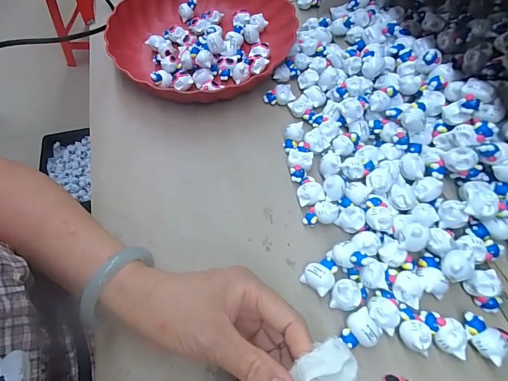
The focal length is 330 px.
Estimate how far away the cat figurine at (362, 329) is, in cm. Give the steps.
Edge pixels: (353, 312), (374, 346)
Real size ≈ 3.2 cm
Apparent size = √((374 − 353)² + (346 − 312)²) = 40 px
Depth = focal length × real size ÷ apparent size = 330 × 3.2 ÷ 40 = 26.4 cm
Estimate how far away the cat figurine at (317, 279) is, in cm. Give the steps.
Edge pixels: (305, 267), (332, 288)
Real size ≈ 3.0 cm
Apparent size = √((332 − 305)² + (288 − 267)²) = 34 px
Depth = focal length × real size ÷ apparent size = 330 × 3.0 ÷ 34 = 29.1 cm
